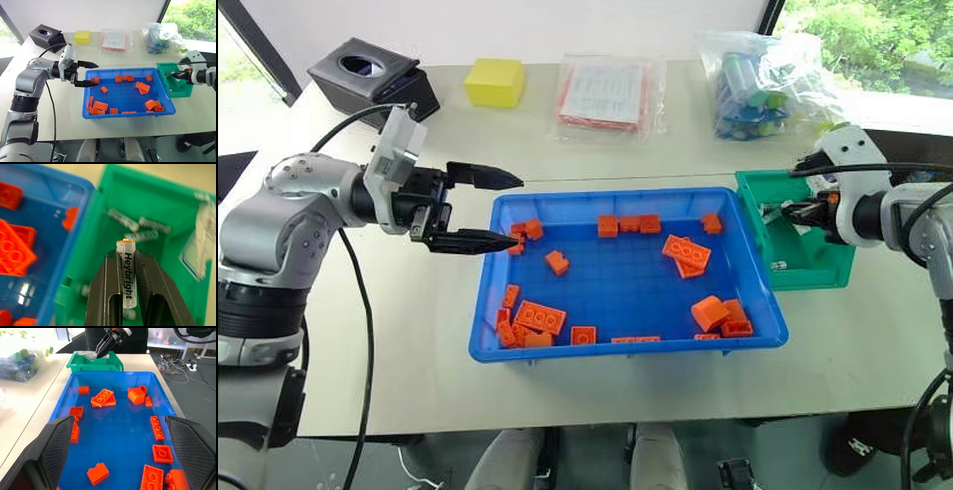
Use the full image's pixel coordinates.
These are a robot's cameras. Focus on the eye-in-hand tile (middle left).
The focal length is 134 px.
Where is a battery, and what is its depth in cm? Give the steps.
Position in the image: (127, 275)
Endpoints: (125, 239), (127, 308)
Span in the image = √((127 − 125)² + (308 − 239)²) = 69 px
True span ≈ 4.8 cm
Depth = focal length × true span ÷ span in the image = 134 × 4.8 ÷ 69 = 9.3 cm
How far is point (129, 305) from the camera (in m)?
0.091
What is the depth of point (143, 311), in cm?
6.6
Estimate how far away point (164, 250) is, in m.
0.193
